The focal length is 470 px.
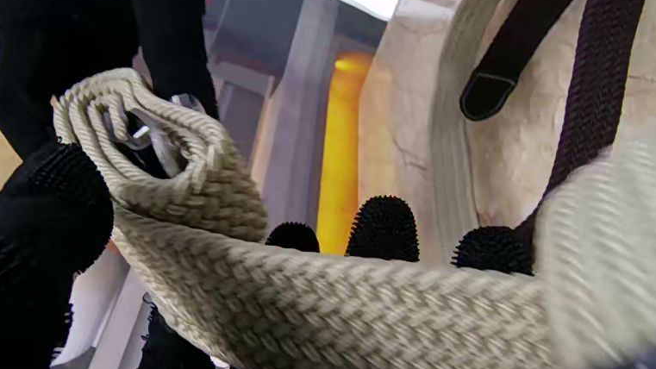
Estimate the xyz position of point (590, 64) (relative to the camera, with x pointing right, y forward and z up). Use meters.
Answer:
(0.129, 0.266, 0.059)

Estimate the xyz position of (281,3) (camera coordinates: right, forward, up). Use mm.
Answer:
(-97, 966, 357)

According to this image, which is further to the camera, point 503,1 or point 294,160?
point 294,160

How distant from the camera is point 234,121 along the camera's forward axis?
2.424ft

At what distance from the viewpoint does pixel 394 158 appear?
62.5 cm

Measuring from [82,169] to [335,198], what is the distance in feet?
2.087

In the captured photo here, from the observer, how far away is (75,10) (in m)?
0.180

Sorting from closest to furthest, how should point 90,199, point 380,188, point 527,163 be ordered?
point 90,199 → point 527,163 → point 380,188

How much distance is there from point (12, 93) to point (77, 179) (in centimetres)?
12.7

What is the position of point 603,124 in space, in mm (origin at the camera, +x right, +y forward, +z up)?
(136, 266, 29)

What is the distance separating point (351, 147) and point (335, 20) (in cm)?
32.0

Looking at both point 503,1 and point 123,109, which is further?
point 503,1

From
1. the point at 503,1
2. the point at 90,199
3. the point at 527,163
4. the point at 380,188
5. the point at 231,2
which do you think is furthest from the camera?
the point at 231,2

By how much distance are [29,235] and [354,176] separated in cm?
70.4

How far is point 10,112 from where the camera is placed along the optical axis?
171 millimetres

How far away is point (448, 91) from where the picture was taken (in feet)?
1.430

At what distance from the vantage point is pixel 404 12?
76.6 cm

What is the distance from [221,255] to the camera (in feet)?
0.332

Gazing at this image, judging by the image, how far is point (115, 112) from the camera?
0.502ft

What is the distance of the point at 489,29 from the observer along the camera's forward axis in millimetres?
425

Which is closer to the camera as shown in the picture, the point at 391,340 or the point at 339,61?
the point at 391,340

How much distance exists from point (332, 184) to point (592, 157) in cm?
48.5

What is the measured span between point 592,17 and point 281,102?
0.597 meters
